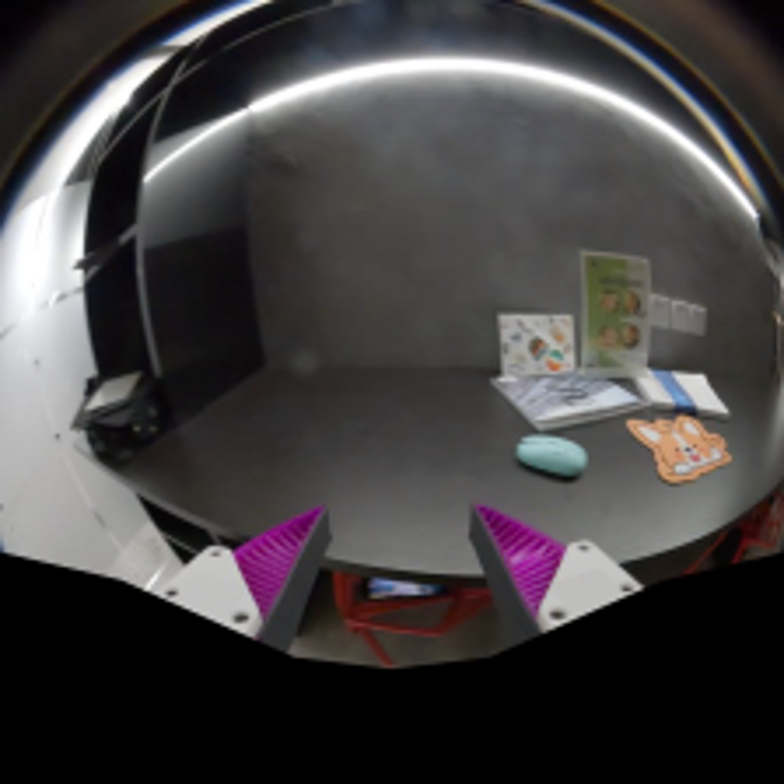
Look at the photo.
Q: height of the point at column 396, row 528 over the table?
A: 0.000 meters
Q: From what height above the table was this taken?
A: 0.271 meters
